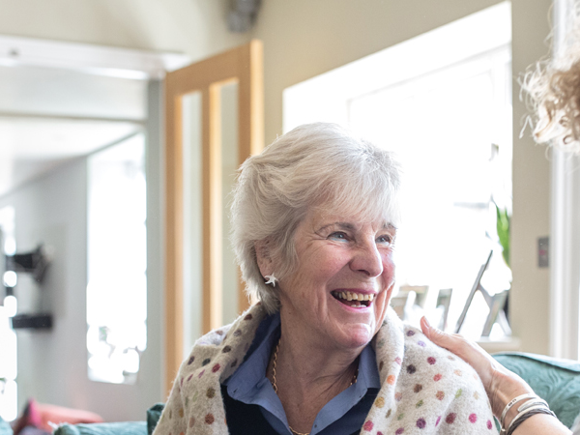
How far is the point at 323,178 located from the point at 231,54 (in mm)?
2814

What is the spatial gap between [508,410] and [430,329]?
0.29m

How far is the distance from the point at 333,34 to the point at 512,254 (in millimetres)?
1526

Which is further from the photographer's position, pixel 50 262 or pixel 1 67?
pixel 50 262

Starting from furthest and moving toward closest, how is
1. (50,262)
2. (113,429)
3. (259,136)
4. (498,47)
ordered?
(50,262) > (259,136) > (498,47) > (113,429)

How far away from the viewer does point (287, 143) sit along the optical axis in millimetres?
1612

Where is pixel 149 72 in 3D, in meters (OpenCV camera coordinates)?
(-0.71, -0.74, 4.84)

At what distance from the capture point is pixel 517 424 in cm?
115

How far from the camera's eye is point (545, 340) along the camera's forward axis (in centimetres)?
290

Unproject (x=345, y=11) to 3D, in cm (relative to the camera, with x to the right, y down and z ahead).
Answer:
(24, -89, 405)

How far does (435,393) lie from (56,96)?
14.2 feet

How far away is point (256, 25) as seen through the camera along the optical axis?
497 centimetres

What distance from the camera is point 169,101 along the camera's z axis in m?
4.72

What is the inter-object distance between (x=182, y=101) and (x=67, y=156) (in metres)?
2.17

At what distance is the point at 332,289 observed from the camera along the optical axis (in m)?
1.55

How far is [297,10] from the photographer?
4487 mm

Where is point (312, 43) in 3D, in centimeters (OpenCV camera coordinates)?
(11, -81, 433)

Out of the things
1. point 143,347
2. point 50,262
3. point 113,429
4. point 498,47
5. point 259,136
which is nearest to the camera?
point 113,429

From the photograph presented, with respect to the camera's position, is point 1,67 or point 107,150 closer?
point 1,67

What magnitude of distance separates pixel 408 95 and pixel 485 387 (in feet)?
9.39

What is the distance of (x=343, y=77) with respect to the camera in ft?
13.8

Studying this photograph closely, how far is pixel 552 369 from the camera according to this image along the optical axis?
178 cm

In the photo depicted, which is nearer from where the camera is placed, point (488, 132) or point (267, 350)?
point (267, 350)
